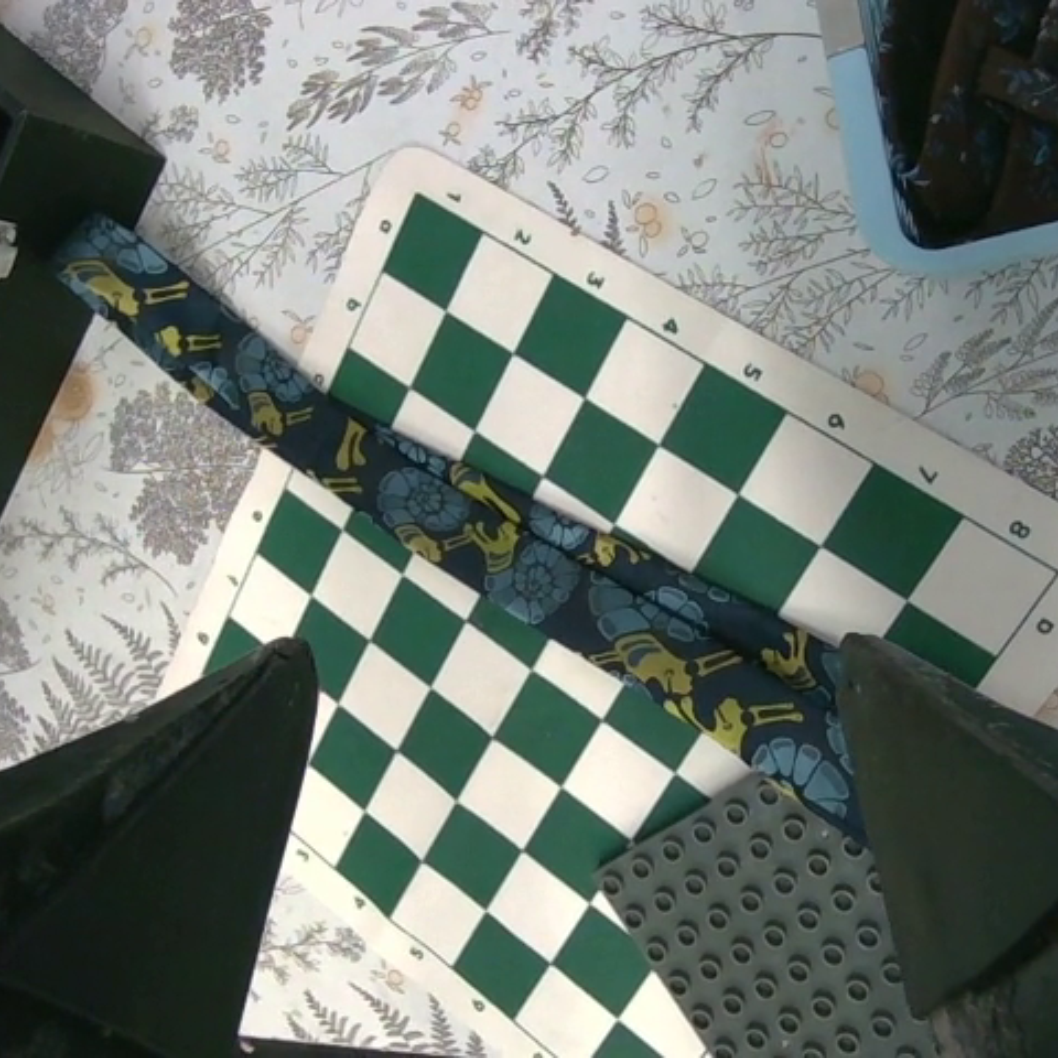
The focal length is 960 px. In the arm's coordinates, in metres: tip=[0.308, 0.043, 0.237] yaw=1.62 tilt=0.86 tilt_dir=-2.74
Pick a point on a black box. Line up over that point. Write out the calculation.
Black box: pixel (9, 159)
Spot straight below the gripper: (808, 536)
Error right in the image ≈ -0.317 m
Error up in the image ≈ 0.157 m
Image right, in the arm's axes = (cos(yaw), sin(yaw)) = (cos(1.62), sin(1.62)) = (-0.049, 0.999)
Image up, in the arm's axes = (-sin(yaw), cos(yaw)) = (-0.999, -0.049)
Move = error right * image right + error up * image up = -0.317 * (-0.049, 0.999) + 0.157 * (-0.999, -0.049) = (-0.141, -0.324) m
Target = tip + move = (0.308, 0.043) + (-0.141, -0.324) = (0.167, -0.281) m
Distance to move = sqrt((-0.141)^2 + (-0.324)^2) = 0.353 m
Already lined up (within 0.02 m)? 0.353 >= 0.02, so no
